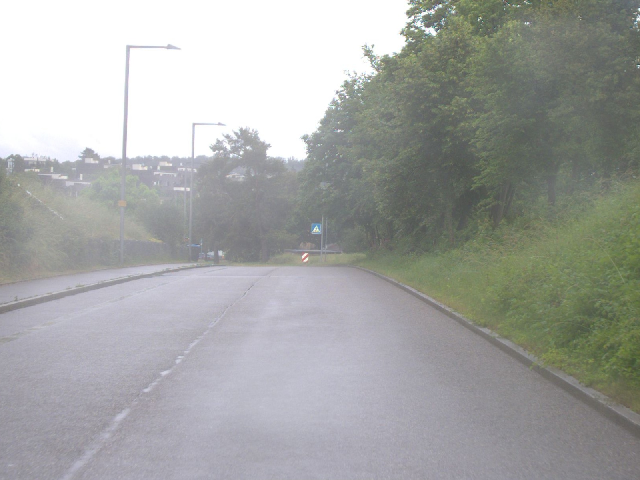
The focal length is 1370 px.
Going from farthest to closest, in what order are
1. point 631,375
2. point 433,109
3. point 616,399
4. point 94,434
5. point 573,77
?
point 433,109, point 573,77, point 631,375, point 616,399, point 94,434

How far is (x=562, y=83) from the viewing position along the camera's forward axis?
119ft

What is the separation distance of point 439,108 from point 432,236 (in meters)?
12.8

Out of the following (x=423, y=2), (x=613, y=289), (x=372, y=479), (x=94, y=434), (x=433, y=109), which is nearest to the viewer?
(x=372, y=479)

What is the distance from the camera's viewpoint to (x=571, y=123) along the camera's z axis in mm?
36609

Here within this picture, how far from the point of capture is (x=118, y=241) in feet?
160

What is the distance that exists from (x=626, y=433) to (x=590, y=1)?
26.7m

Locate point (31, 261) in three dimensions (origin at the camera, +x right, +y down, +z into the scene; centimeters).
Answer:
(-719, 53, 3416)

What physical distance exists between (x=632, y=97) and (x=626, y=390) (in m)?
20.1

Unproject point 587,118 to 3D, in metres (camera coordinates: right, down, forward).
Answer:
(6.74, -3.05, 34.54)

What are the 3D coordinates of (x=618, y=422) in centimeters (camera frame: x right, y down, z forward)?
(230, 140, 1058)

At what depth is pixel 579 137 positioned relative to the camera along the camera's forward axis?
131ft

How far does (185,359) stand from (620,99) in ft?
63.1

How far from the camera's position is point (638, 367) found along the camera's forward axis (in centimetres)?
1138

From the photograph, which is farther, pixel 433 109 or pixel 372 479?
pixel 433 109

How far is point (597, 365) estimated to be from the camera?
13.1 m

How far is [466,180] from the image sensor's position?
55049 mm

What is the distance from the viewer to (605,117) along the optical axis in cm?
3288

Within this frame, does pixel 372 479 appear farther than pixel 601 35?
No

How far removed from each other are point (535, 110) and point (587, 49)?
5.50 meters

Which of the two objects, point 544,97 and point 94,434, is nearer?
point 94,434

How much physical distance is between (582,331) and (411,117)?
1401 inches

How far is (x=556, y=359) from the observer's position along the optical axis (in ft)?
44.9
